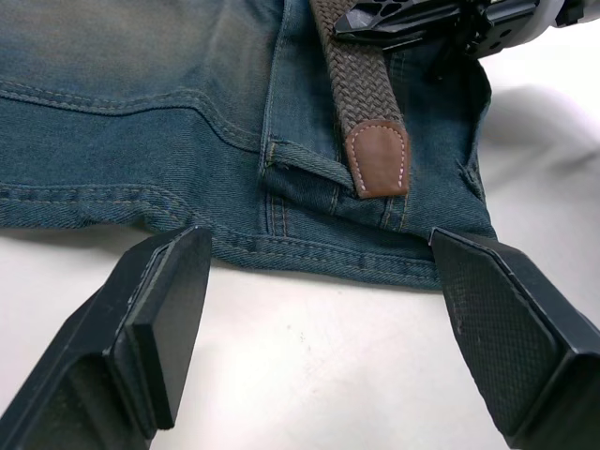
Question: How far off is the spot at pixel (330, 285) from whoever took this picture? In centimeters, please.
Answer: That's 17.8 centimeters.

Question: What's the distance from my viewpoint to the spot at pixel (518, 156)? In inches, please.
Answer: 10.5 inches, roughly.

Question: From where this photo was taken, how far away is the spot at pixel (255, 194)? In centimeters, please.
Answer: Close to 17.4 centimeters.

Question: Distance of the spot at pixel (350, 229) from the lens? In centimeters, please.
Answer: I'd estimate 17.6 centimeters.

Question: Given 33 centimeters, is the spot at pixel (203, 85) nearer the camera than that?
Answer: yes

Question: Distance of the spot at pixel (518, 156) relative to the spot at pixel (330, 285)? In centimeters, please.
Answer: About 18.8 centimeters.

